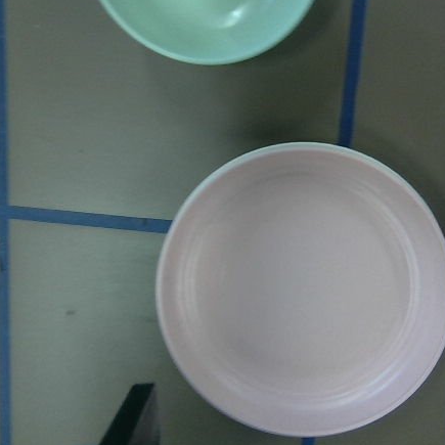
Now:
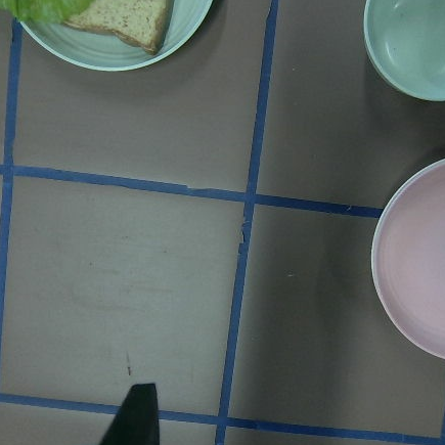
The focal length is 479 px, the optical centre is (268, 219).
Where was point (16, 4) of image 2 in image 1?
out of view
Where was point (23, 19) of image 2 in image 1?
out of view
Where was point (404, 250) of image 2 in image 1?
[215, 281]
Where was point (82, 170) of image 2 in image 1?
out of view
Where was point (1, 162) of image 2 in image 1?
out of view
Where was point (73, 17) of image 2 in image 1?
out of view
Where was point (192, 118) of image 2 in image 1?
out of view
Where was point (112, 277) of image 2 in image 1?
out of view
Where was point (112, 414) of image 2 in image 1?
out of view
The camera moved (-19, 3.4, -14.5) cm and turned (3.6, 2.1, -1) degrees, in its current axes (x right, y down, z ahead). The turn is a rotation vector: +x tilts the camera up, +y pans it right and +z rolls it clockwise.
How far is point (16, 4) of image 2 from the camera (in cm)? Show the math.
In image 1: out of view, so can't triangulate
Depth ≈ 42.5 cm
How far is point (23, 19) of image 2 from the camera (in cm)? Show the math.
In image 1: out of view, so can't triangulate
Depth ≈ 43.2 cm
